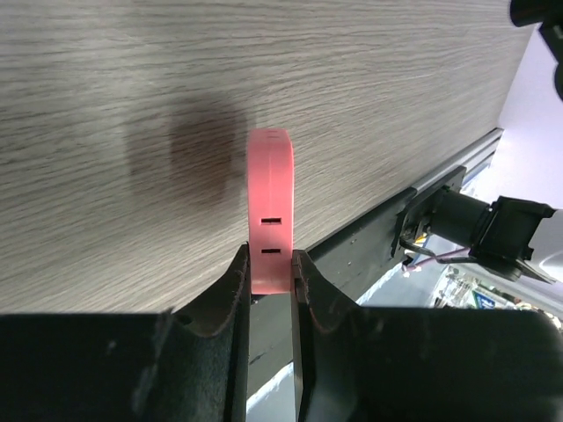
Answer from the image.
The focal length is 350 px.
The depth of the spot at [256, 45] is 6.1 inches.
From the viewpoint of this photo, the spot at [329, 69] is 7.8 inches away.
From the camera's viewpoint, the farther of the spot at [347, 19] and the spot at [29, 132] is the spot at [347, 19].
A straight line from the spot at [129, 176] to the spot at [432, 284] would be 28.1 inches long.
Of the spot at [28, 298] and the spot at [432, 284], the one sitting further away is the spot at [432, 284].
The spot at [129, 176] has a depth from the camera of 5.3 inches.
